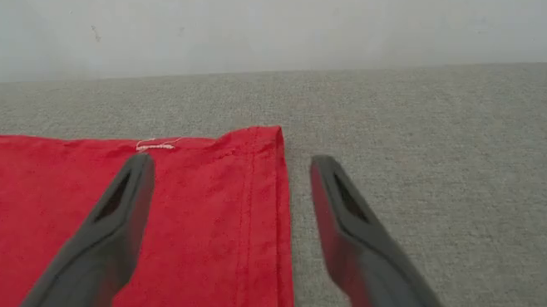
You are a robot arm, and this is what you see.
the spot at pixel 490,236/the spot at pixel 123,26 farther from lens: spot at pixel 123,26
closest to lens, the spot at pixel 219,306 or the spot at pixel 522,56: spot at pixel 219,306
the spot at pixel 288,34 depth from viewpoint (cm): 46.1
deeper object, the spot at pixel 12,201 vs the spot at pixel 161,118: spot at pixel 161,118
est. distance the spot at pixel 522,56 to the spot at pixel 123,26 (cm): 45.3
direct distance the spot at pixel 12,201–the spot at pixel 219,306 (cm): 13.5
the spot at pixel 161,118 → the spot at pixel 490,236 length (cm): 21.1
